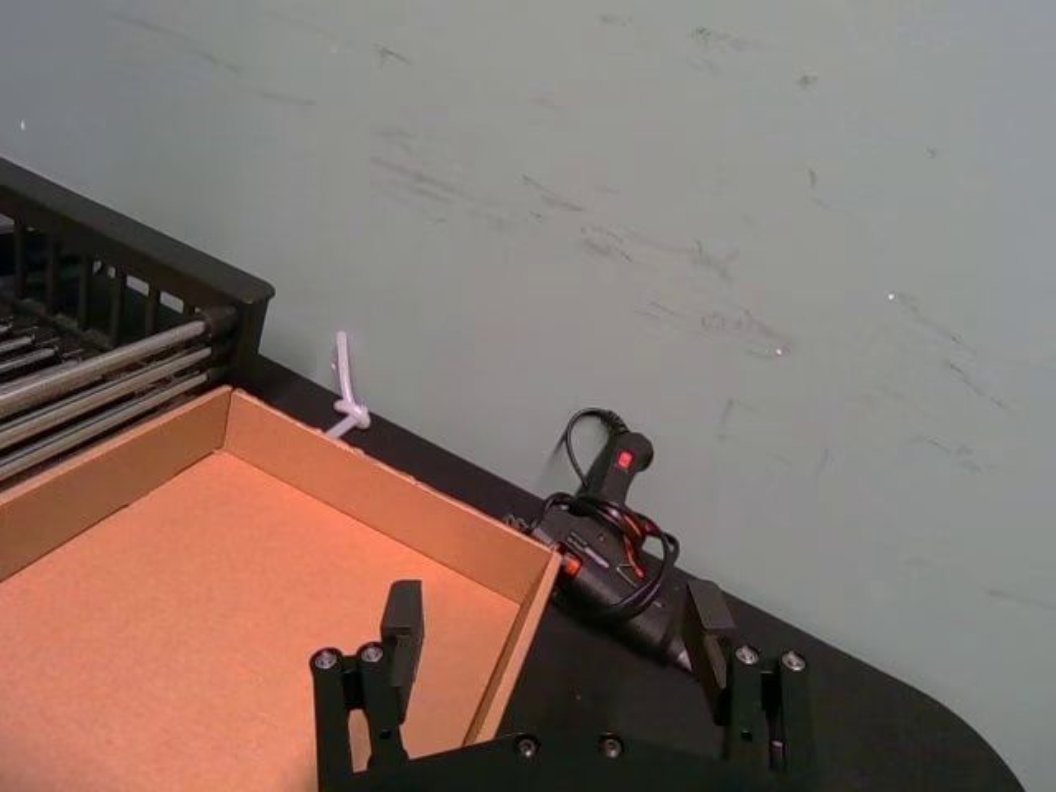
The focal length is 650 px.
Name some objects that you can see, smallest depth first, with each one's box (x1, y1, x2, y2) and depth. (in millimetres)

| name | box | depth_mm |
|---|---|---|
| cardboard box | [0, 389, 558, 792] | 273 |
| black rack with metal rods | [0, 158, 274, 488] | 390 |
| white zip tie | [325, 332, 371, 437] | 420 |

